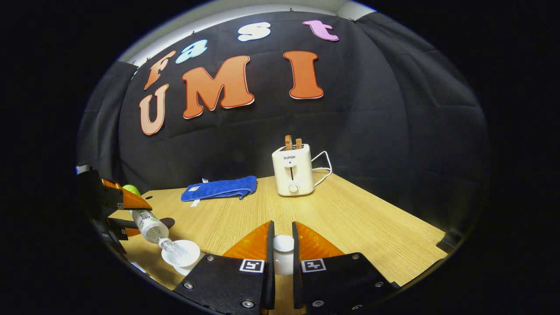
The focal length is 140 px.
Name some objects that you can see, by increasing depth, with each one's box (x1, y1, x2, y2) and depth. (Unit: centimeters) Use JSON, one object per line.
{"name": "white toaster", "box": [272, 140, 315, 196], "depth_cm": 42.7}
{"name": "orange letter", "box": [182, 56, 254, 119], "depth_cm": 52.7}
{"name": "blue cloth", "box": [181, 176, 257, 202], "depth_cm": 53.5}
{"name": "orange letter", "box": [284, 51, 324, 99], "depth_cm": 56.9}

